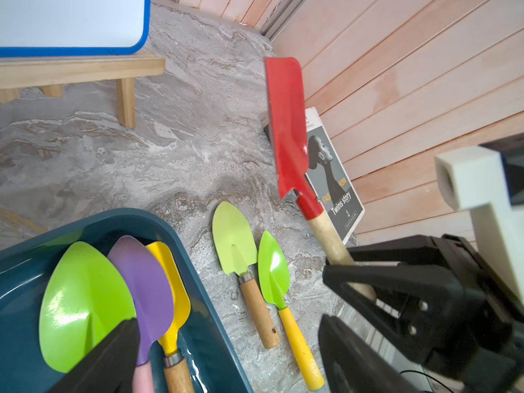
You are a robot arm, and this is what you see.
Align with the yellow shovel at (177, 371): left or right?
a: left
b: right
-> a
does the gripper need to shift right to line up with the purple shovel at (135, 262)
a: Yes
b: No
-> b
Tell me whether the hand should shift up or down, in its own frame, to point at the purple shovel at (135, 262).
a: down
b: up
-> a
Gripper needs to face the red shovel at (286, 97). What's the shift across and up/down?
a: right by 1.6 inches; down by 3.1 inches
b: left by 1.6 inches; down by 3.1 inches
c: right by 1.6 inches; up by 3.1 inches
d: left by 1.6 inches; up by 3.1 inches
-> c
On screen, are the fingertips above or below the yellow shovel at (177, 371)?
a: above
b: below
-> a
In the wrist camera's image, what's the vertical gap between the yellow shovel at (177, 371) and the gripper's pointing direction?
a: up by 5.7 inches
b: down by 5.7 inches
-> b
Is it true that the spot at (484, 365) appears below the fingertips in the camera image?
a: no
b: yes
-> b
